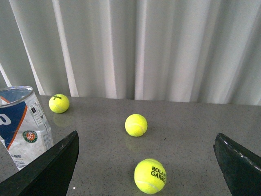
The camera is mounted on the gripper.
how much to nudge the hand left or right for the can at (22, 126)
For the can at (22, 126): 17.7cm to the left.
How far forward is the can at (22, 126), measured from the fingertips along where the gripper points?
12.0cm or so.
